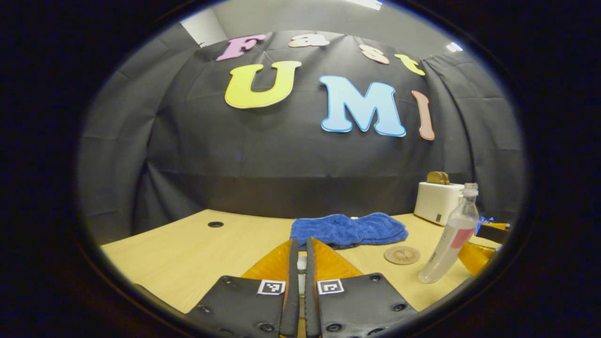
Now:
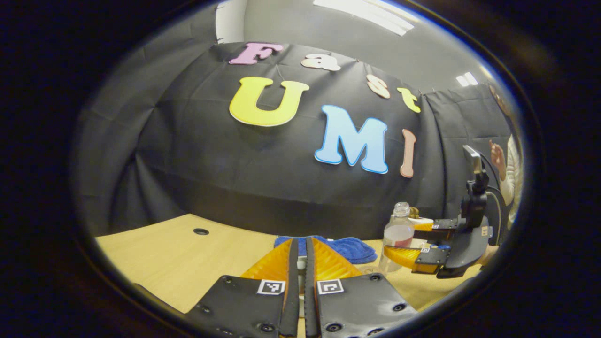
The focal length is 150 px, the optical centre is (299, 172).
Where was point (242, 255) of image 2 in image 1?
[256, 242]
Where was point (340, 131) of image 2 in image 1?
[344, 97]
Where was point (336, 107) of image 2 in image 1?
[335, 76]
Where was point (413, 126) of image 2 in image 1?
[422, 87]
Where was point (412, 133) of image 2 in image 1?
[423, 94]
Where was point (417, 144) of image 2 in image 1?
[431, 105]
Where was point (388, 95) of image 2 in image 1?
[386, 60]
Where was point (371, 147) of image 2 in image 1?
[382, 110]
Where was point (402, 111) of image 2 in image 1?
[406, 74]
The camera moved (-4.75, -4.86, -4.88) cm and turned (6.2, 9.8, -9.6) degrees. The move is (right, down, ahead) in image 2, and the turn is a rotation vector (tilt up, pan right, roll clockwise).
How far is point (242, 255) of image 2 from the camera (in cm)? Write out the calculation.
In image 1: (256, 242)
Lens distortion: too large to triangulate
Depth by eye ≈ 36.1 cm
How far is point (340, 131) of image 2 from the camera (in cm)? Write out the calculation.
In image 1: (344, 97)
Lens distortion: too large to triangulate
Depth by eye ≈ 68.3 cm
